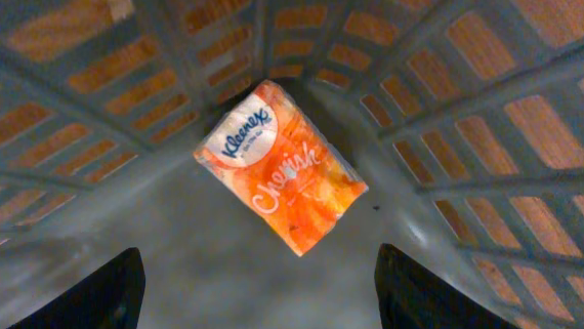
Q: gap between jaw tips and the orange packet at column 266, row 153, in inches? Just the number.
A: 2.7
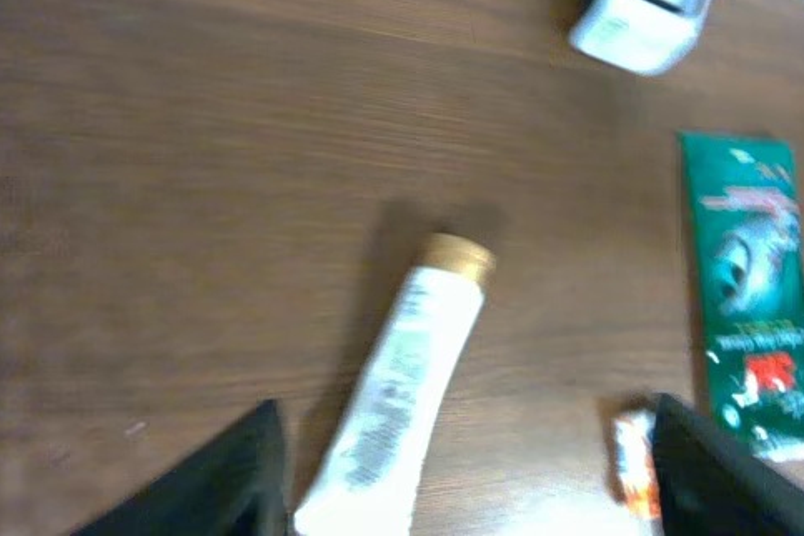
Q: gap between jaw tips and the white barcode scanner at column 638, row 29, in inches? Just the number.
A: 16.8
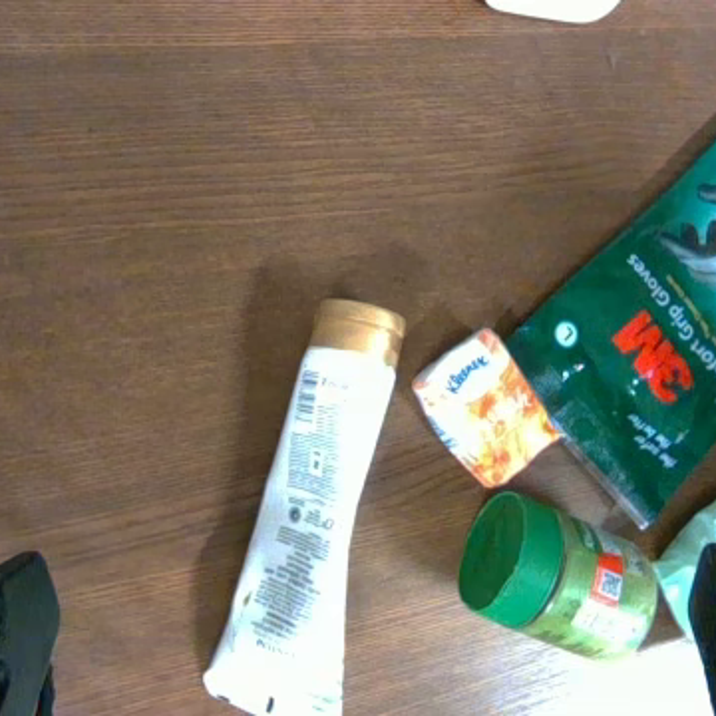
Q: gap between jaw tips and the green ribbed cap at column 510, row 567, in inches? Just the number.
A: 9.4
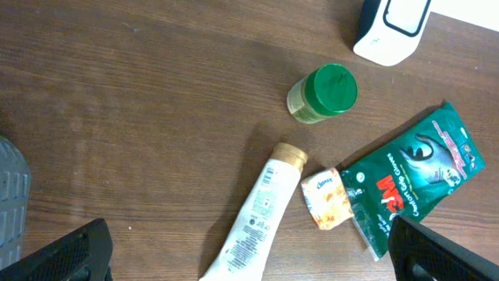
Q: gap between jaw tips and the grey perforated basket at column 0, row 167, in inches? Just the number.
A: 9.3
